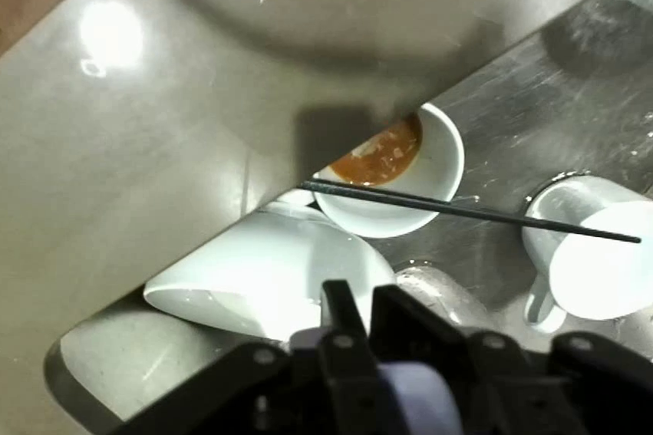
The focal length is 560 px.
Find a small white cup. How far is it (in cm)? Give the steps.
Location: (605, 278)
Edge pixels: (604, 179), (608, 318)
Apparent span = sqrt((608 - 604)^2 + (318 - 179)^2) = 139 px
True span: about 9.6 cm
Distance from the camera = focal length * true span / apparent span = 560 * 9.6 / 139 = 38.7 cm
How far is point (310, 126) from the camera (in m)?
0.20
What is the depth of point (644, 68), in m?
0.37
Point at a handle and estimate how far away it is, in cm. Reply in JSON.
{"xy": [543, 312], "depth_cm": 39.7}
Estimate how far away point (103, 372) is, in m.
0.31
